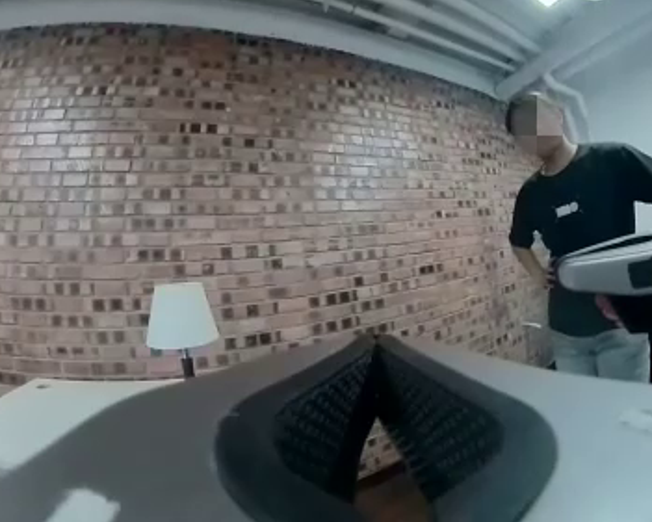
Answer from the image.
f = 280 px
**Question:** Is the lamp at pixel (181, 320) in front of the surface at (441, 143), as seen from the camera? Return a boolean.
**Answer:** True

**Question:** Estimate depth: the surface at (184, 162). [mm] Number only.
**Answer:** 1099

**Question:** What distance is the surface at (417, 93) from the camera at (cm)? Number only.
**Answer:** 155.1

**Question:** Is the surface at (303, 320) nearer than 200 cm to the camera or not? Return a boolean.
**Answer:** True

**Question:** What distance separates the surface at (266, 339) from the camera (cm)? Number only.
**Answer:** 118.3

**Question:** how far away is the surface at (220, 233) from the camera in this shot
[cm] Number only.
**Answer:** 114.2

